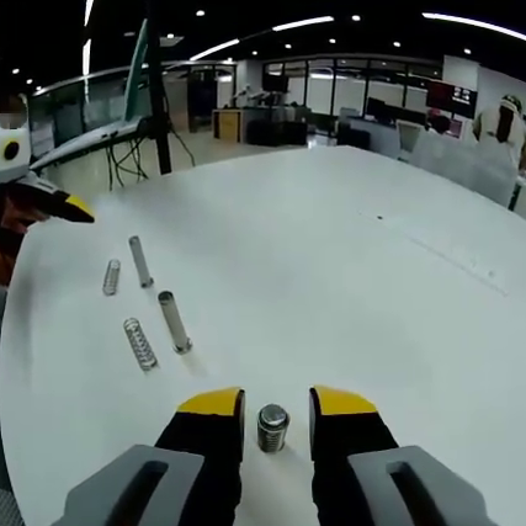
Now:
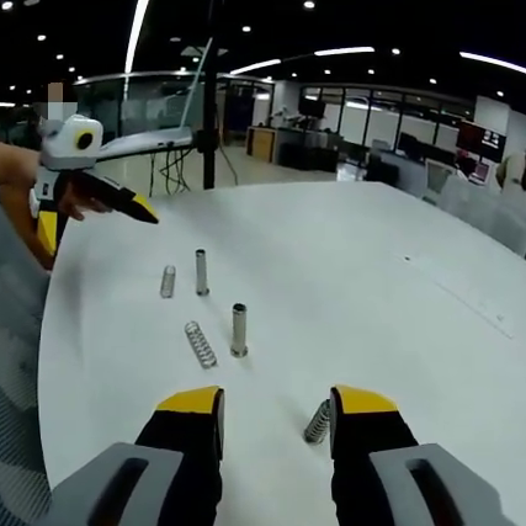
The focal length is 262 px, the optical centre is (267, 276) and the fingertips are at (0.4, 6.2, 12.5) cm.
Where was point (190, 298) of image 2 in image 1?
[134, 292]
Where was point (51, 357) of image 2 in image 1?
[8, 374]
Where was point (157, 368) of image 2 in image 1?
[103, 374]
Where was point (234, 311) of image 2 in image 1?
[160, 300]
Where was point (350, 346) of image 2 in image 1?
[318, 325]
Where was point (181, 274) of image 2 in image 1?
[126, 267]
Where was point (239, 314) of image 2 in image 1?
[166, 304]
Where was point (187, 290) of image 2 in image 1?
[132, 283]
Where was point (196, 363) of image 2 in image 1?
[136, 365]
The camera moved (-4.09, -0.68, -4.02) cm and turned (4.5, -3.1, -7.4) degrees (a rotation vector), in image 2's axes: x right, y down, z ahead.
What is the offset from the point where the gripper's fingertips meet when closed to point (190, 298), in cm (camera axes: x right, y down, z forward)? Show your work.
Match in image 1: (134, 292)
Lens distortion: too large to triangulate
Depth ≈ 30.6 cm
Right of the camera ≈ -9.3 cm
Down from the camera ≈ 2.7 cm
From the fingertips = (right, down, depth) − fingertips = (-9.3, 2.7, 30.6) − (0.4, 6.2, 12.5) = (-9.7, -3.5, 18.1) cm
If I closed now, would that point be between the fingertips? no
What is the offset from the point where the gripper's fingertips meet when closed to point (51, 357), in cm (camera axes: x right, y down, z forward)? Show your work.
Match in image 1: (8, 374)
Lens distortion: too large to triangulate
Depth ≈ 19.6 cm
Right of the camera ≈ -22.9 cm
Down from the camera ≈ 8.6 cm
From the fingertips = (right, down, depth) − fingertips = (-22.9, 8.6, 19.6) − (0.4, 6.2, 12.5) = (-23.3, 2.4, 7.1) cm
If I closed now, would that point be between the fingertips? no
